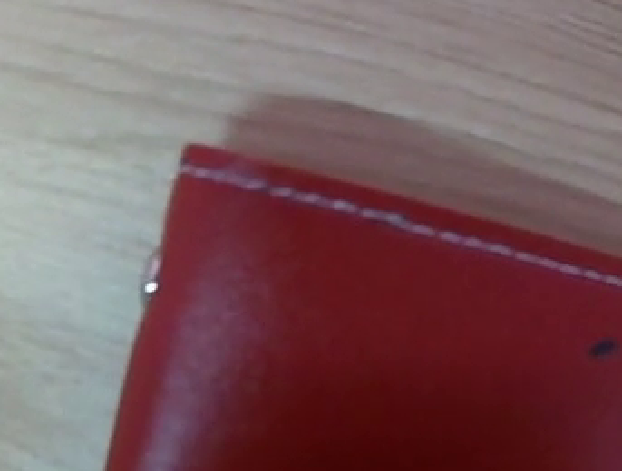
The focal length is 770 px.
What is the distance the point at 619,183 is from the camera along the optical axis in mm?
95

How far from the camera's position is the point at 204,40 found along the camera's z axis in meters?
0.099

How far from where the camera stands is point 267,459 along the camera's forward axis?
91mm

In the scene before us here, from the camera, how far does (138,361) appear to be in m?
0.092

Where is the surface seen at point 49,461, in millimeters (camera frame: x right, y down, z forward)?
(-38, 31, 100)

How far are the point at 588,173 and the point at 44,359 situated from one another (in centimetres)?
7.8

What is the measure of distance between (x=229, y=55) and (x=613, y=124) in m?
0.052

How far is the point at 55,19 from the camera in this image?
3.96 inches

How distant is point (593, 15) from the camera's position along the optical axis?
0.095 meters

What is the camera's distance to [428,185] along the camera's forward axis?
0.317 feet

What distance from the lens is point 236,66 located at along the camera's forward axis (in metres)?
0.099

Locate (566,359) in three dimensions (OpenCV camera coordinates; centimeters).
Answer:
(3.1, 1.5, 8.8)

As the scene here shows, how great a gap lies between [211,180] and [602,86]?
5.2 cm

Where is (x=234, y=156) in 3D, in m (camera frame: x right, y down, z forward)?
(-0.009, -0.010, 0.092)

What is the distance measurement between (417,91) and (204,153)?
0.028 m

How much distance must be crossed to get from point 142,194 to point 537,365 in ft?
0.180

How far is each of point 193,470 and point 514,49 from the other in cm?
6.7

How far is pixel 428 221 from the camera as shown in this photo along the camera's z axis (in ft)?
0.296
